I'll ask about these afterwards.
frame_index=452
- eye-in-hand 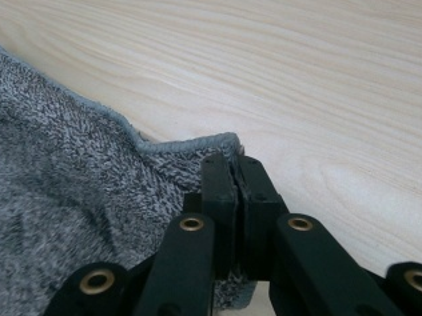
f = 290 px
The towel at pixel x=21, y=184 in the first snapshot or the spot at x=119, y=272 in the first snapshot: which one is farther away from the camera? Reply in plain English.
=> The towel at pixel x=21, y=184 in the first snapshot, by depth.
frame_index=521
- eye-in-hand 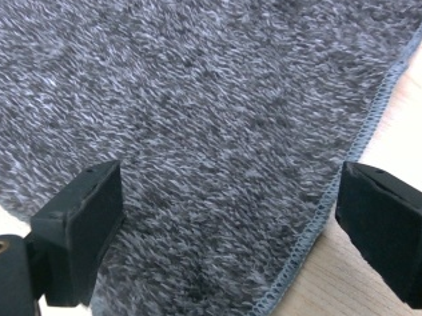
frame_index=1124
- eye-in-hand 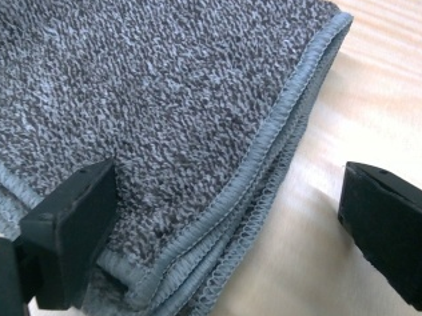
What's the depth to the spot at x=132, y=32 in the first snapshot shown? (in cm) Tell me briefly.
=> Maybe 26.3 cm.
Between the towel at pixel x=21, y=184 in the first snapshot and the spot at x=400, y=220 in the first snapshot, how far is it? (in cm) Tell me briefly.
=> Roughly 23.5 cm.
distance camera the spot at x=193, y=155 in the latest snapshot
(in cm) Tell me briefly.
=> Approximately 9.3 cm.
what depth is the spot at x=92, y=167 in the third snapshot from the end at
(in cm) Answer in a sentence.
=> The depth is 18.0 cm.
